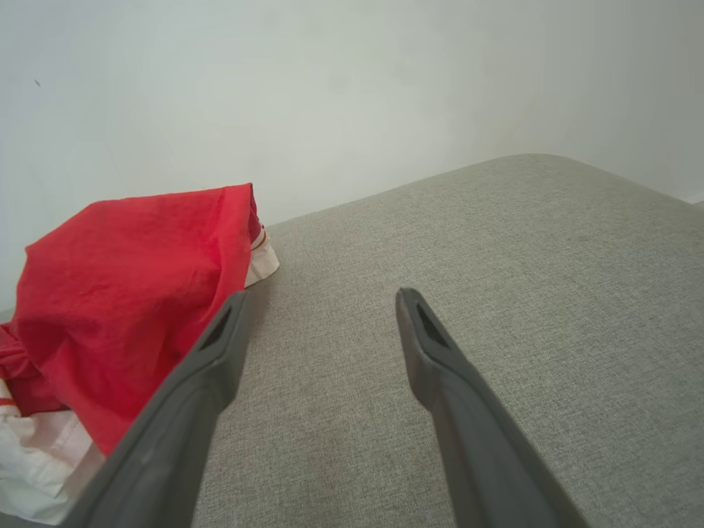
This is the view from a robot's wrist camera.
Operator: Which is the more faraway one, the spot at [423, 499] or the spot at [218, 359]?
Robot: the spot at [423, 499]
Operator: Which is the more faraway one, the spot at [4, 60] or the spot at [573, 201]?
Robot: the spot at [4, 60]
Operator: Which is the more faraway one, the spot at [187, 257] or the spot at [420, 222]?
Robot: the spot at [420, 222]
